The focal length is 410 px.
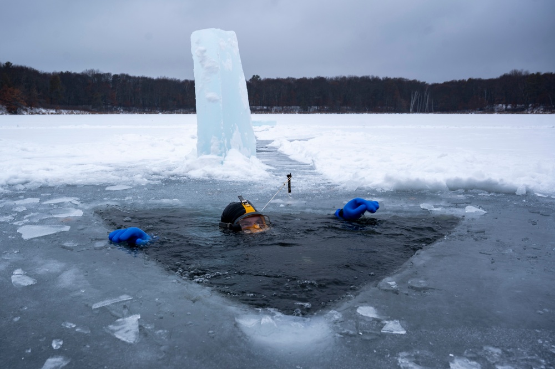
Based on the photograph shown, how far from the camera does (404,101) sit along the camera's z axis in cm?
7800

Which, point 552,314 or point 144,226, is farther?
point 144,226

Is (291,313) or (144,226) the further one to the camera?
(144,226)

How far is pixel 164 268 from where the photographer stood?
12.1 ft

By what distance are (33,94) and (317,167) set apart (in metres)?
62.3

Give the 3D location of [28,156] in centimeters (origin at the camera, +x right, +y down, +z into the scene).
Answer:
(-692, -77, 1139)

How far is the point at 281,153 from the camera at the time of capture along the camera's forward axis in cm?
1389

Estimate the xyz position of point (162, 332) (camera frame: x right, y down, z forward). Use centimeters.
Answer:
(-74, 95, 263)

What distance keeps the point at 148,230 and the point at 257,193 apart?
95.5 inches

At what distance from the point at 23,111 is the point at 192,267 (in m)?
61.2

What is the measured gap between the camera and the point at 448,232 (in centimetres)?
478

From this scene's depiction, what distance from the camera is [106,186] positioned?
24.7 ft

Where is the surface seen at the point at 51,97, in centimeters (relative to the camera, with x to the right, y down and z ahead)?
(-3626, -1397, 6569)

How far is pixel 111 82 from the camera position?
3046 inches

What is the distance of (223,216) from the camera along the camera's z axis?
16.0ft

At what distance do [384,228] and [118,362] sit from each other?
343 centimetres

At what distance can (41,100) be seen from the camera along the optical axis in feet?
206

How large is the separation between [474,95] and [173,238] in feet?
266

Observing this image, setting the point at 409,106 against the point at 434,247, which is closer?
the point at 434,247

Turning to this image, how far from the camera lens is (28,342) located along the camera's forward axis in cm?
252

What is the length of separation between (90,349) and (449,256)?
3.21 metres

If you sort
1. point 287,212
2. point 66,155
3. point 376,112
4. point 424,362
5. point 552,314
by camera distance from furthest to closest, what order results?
point 376,112, point 66,155, point 287,212, point 552,314, point 424,362

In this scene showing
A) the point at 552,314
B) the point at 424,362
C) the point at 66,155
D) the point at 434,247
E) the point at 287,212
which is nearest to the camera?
the point at 424,362
